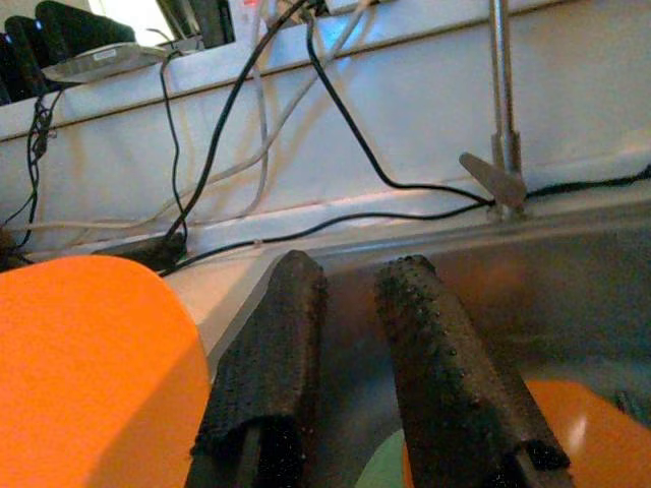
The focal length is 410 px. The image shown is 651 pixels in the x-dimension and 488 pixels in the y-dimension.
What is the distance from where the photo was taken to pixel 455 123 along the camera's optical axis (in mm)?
452

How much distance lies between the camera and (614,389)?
0.399 metres

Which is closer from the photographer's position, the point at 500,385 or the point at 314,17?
the point at 500,385

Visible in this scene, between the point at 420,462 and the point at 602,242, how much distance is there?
400mm

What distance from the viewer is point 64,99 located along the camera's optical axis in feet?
1.616

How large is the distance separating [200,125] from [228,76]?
0.072m

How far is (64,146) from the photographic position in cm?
53.7

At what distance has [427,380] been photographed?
67 millimetres

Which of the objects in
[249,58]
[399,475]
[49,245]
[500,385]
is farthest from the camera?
[49,245]

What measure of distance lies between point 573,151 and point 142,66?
502 mm

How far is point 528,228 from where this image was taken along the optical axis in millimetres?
404

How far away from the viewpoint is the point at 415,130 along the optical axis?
0.461 meters

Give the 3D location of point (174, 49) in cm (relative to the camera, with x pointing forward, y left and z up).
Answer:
(47.9, 17.8, 22.7)

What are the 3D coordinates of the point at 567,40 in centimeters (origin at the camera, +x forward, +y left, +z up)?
(41.4, -24.8, 20.6)

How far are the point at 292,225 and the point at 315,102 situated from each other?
15.3 cm

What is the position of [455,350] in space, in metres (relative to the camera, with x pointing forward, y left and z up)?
(0.065, -0.021, -0.018)

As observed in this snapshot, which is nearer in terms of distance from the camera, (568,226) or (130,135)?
(568,226)

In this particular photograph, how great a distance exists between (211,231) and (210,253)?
46 mm

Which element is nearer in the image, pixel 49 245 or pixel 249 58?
pixel 249 58

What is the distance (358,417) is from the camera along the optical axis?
1.349 ft

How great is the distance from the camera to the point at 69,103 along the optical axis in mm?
494

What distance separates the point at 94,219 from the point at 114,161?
97 millimetres

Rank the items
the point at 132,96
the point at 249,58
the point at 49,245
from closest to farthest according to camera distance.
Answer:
1. the point at 249,58
2. the point at 132,96
3. the point at 49,245
